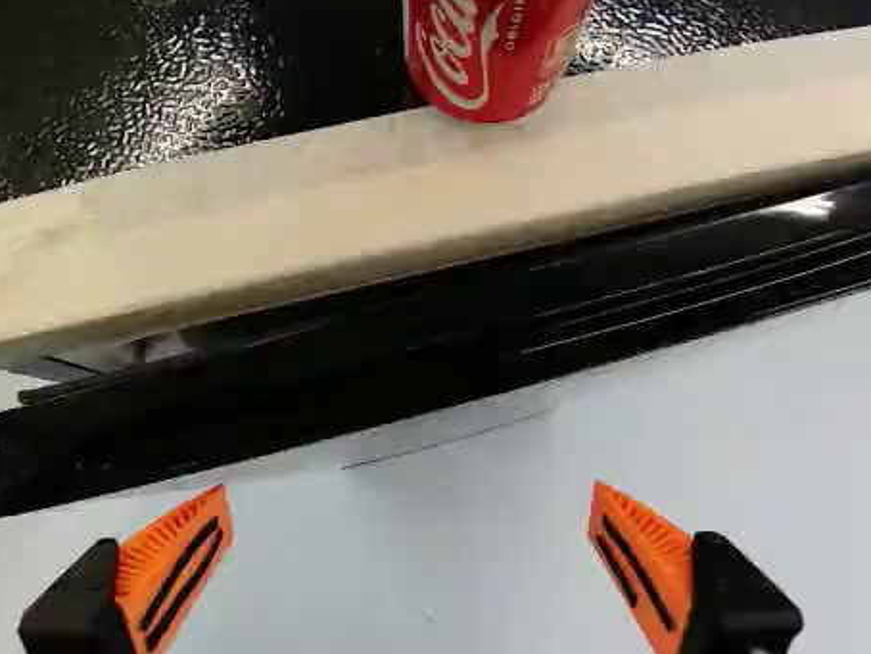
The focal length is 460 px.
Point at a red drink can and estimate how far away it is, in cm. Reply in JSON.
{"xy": [488, 14], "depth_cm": 11.7}
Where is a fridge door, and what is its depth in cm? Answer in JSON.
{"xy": [352, 382], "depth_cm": 15.0}
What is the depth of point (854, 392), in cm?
95.1
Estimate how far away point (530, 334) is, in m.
0.155
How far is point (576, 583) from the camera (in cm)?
89.2
